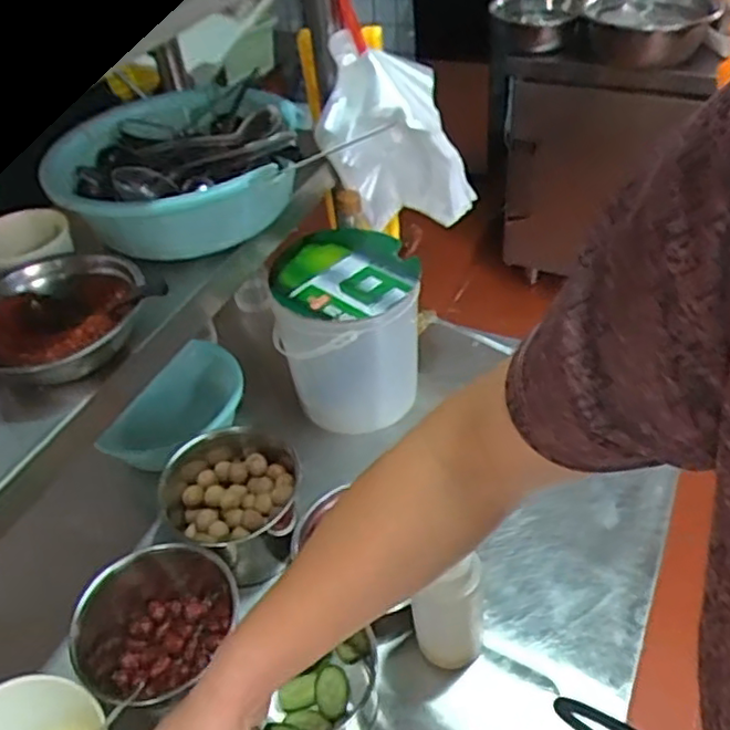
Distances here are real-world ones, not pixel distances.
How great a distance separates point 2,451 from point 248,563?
0.908 ft

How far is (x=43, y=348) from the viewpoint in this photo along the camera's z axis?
0.59 m

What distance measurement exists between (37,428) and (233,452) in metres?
0.27

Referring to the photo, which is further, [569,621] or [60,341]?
[569,621]

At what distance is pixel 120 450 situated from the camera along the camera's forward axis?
84.0 cm

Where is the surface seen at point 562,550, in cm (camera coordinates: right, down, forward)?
(21.8, 20.4, 77.5)

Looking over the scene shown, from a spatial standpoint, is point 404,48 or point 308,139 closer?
point 308,139

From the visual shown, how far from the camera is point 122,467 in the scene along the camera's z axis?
2.806ft

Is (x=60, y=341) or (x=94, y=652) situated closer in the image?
(x=60, y=341)

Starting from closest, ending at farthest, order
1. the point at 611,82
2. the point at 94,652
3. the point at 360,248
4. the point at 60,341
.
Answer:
the point at 60,341
the point at 94,652
the point at 360,248
the point at 611,82

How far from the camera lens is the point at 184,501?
2.642ft

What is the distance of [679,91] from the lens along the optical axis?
5.636 feet

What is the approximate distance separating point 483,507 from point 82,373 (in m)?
0.36

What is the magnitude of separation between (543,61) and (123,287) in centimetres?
137.1

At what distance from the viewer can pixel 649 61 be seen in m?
1.60

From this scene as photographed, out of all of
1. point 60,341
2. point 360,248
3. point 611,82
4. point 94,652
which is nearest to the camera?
point 60,341

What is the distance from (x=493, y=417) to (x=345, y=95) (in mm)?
511

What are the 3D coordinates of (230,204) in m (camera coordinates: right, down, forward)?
(-0.128, -0.153, 0.669)

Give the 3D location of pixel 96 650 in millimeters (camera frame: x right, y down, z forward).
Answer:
(-287, 306, 752)

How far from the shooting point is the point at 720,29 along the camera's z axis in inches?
60.24

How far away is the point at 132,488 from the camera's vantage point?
0.88 meters

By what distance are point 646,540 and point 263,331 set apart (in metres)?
0.62

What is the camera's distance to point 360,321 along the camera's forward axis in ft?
2.57
